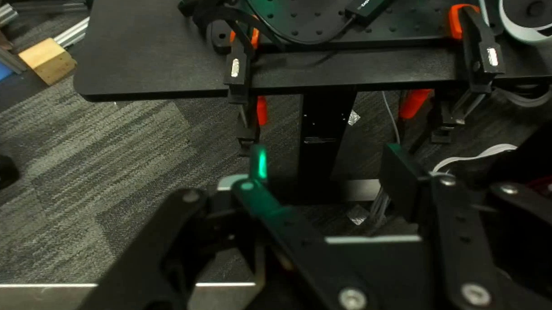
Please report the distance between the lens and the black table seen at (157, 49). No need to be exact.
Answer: 417 millimeters
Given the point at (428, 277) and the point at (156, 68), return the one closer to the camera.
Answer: The point at (428, 277)
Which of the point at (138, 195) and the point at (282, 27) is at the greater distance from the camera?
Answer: The point at (138, 195)
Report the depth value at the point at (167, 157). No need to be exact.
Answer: 1319 millimeters
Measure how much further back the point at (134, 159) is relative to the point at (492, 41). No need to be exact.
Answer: 981 millimeters
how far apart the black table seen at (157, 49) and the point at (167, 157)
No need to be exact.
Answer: 955 millimeters
